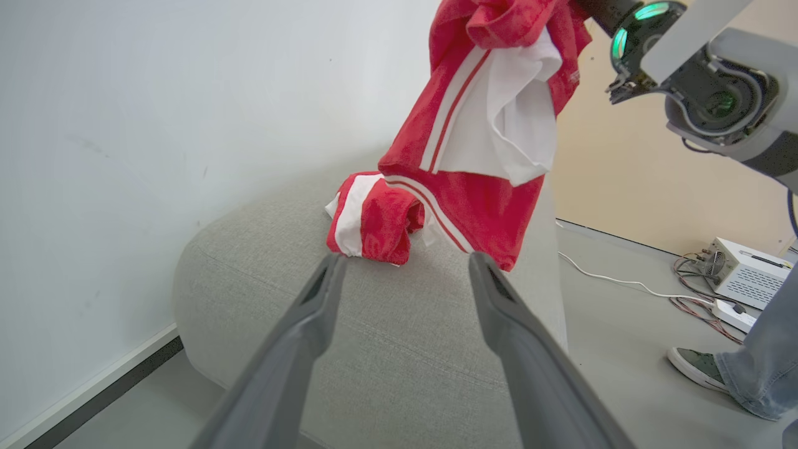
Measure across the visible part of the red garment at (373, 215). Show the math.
Physical span ~ 15.0 cm
Edge pixels: (327, 207), (422, 224)
Apparent span = sqrt((422 - 327)**2 + (224 - 207)**2) = 97 px
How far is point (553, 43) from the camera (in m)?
0.20
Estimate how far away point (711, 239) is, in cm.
132.6
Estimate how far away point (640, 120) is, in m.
1.27
